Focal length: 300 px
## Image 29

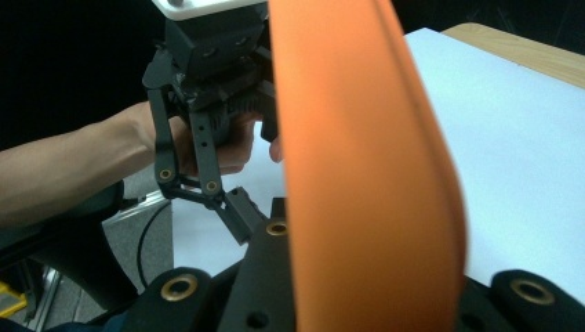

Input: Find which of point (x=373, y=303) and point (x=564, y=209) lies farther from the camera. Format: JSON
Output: {"answer": "point (x=564, y=209)"}
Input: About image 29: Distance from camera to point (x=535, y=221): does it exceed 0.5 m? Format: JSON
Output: {"answer": false}
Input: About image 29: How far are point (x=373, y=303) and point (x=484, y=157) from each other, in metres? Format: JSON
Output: {"answer_m": 0.32}
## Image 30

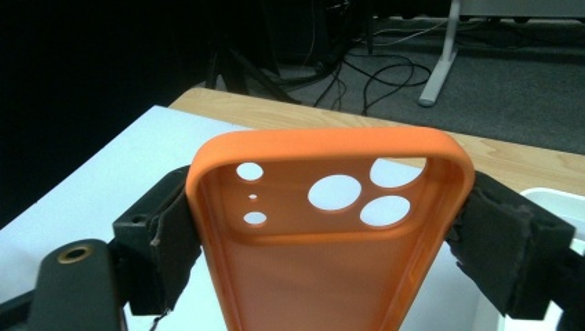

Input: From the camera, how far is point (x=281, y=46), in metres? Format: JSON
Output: {"answer_m": 1.62}
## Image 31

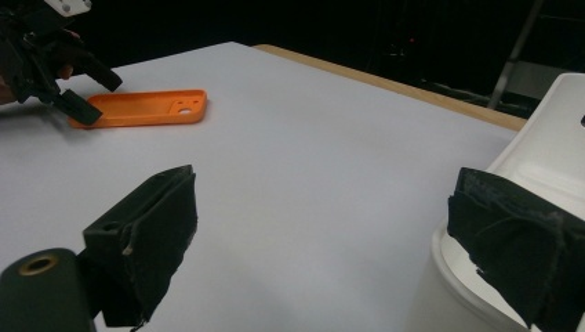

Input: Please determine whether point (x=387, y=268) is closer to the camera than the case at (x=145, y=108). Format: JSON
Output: {"answer": true}
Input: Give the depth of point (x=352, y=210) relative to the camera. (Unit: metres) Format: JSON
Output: {"answer_m": 0.25}
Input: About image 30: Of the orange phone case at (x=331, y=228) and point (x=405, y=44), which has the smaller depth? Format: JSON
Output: {"answer": "orange phone case at (x=331, y=228)"}
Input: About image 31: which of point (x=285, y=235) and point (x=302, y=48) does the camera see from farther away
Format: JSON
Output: {"answer": "point (x=302, y=48)"}
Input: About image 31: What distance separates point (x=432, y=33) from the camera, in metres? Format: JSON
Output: {"answer_m": 1.75}
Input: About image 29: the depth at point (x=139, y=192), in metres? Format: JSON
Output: {"answer_m": 1.54}
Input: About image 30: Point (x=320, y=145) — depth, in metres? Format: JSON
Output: {"answer_m": 0.07}
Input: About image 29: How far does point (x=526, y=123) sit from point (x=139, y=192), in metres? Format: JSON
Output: {"answer_m": 1.61}
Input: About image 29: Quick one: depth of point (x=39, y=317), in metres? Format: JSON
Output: {"answer_m": 1.13}
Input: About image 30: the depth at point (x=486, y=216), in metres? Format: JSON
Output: {"answer_m": 0.07}
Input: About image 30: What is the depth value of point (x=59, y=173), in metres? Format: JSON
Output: {"answer_m": 0.96}
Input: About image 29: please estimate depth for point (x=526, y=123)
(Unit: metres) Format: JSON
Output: {"answer_m": 0.33}
